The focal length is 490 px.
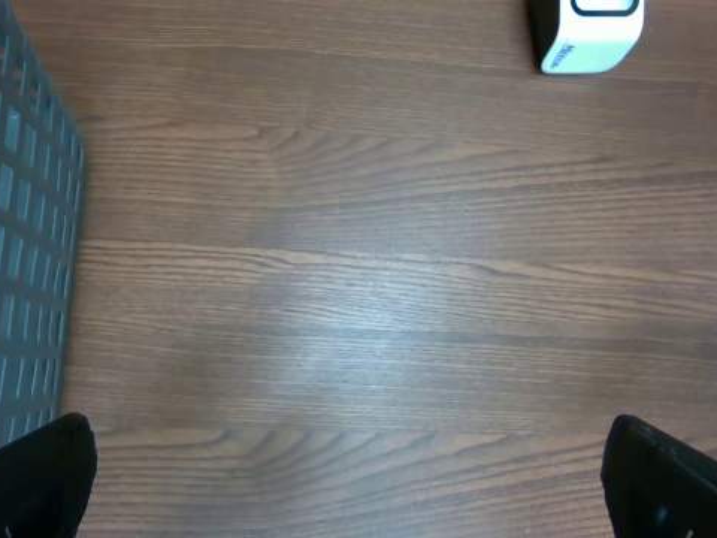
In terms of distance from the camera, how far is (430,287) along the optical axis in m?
0.463

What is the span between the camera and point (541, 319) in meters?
0.472

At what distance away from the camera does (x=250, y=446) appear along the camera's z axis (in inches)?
16.21

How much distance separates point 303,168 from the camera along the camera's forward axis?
18.50 inches

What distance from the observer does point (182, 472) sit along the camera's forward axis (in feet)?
1.312

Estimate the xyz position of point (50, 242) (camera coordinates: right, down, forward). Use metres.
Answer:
(-0.229, -0.019, 0.351)

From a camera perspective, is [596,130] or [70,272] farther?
[596,130]

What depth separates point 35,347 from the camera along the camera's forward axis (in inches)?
13.02

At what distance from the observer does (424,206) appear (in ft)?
1.572

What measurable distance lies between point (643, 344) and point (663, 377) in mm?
36

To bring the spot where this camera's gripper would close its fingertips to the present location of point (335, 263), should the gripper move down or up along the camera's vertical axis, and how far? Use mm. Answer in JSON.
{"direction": "up", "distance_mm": 39}

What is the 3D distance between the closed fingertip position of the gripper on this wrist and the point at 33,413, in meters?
0.336

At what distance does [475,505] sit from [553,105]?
409 mm

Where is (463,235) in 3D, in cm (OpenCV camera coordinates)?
(10.3, -3.3, 47.9)

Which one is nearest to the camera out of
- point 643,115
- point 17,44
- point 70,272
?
point 17,44

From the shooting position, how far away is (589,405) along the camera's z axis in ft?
1.511

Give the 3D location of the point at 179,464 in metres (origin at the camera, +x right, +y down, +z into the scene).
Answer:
(-0.150, 0.164, 0.401)

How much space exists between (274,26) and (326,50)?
0.195 feet

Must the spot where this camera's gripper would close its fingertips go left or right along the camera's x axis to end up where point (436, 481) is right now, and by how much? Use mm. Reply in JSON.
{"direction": "right", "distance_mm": 73}

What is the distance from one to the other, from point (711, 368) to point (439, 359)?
277 mm

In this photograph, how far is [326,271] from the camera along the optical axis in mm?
452

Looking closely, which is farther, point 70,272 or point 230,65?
point 230,65

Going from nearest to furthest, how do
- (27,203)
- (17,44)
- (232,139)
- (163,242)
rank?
(17,44)
(27,203)
(163,242)
(232,139)

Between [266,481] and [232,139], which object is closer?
[266,481]

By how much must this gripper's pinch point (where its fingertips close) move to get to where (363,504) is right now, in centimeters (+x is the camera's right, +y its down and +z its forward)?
(0.8, 16.8, 32.0)

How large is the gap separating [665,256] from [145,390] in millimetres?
521

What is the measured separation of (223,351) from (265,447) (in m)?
0.090
